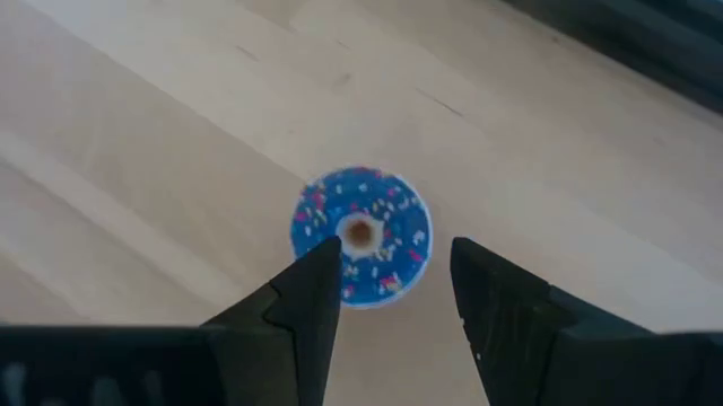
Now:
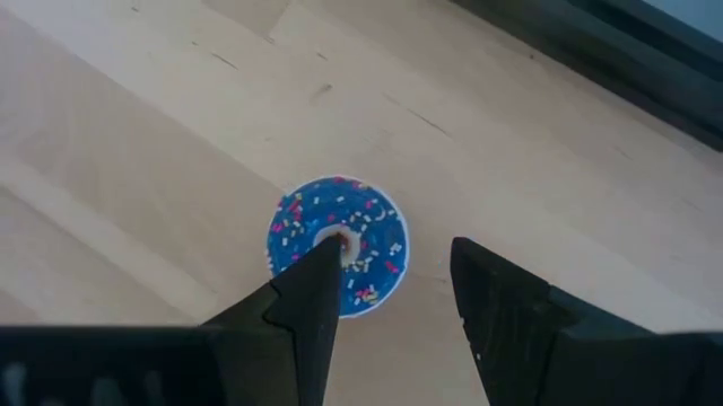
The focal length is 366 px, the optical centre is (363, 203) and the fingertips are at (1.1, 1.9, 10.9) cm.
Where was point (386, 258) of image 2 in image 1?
[409, 246]
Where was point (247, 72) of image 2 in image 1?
[269, 63]
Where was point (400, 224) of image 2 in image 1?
[423, 213]
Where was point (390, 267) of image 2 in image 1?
[413, 256]
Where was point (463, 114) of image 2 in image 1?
[485, 99]
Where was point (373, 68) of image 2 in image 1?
[394, 56]
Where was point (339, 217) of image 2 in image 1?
[361, 205]
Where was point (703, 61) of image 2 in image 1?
out of view
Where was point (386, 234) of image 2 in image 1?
[409, 222]
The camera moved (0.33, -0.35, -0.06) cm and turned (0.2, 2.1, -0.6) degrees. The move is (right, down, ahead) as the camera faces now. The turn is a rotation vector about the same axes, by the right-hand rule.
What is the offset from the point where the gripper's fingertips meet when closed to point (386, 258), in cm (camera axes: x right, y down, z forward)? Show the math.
Match in image 1: (409, 246)
Lens distortion: small
Without the rotation = (409, 246) rotated by (-0.2, -2.1, 0.6) degrees = (395, 248)
Disparity in y = 248 - 258 = -10 px
Pixels from centre = 248 - 203 = 45 px
Depth = (focal length * move down - pixels from centre * move ahead) / disparity = (366 * (-0.35) - 45 * (-0.06)) / (-10) = (-128.1 - (-2.7)) / (-10) = -125.4 / (-10) = 12.5 cm
Right of the camera = (x - centre x) * depth / focal length = (386 - 363) * 12.5 / 366 = 0.8 cm
Down from the camera = (y - centre y) * depth / focal length = (258 - 203) * 12.5 / 366 = 1.9 cm
Offset = (right, down, depth) - fingertips = (0.8, 1.9, 12.5) - (1.1, 1.9, 10.9) = (-0.3, 0.0, 1.6) cm
Is that point where the fingertips would close? maybe
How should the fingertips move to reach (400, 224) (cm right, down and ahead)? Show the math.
Match in image 1: (423, 213)
Lens distortion: small
Without the rotation = (423, 213) rotated by (-0.2, -2.1, 0.6) degrees = (409, 215)
Disparity in x = 409 - 400 = 9 px, too small to triangulate
Depth by eye ~ 12.1 cm
Right of the camera = (x - centre x) * depth / focal length = (400 - 363) * 12.1 / 366 = 1.2 cm
Down from the camera = (y - centre y) * depth / focal length = (224 - 203) * 12.1 / 366 = 0.7 cm
Offset = (right, down, depth) - fingertips = (1.2, 0.7, 12.1) - (1.1, 1.9, 10.9) = (0.1, -1.2, 1.2) cm
Is that point where the fingertips would close? no
